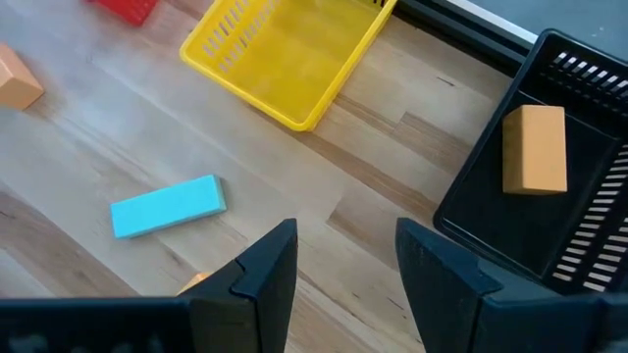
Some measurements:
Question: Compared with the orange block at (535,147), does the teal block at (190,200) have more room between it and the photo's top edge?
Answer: yes

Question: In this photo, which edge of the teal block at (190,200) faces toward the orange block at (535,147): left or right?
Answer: right

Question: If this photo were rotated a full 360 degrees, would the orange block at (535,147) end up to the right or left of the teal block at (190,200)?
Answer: right

